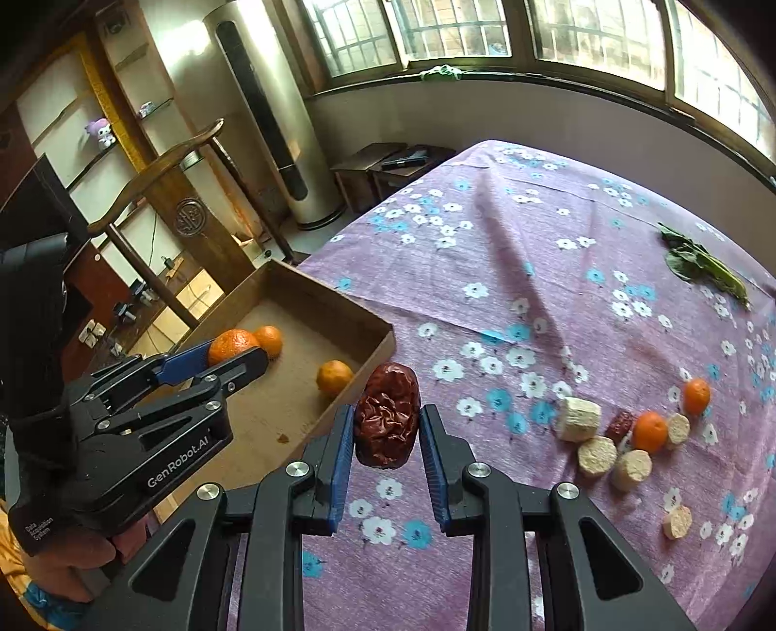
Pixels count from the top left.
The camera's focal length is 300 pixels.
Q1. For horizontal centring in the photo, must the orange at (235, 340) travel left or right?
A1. Right

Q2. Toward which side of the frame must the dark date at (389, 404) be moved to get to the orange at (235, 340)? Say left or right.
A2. Left

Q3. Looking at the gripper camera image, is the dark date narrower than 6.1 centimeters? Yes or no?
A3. Yes

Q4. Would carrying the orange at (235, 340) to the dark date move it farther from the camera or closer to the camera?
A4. Closer

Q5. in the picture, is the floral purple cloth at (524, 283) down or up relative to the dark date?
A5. Up

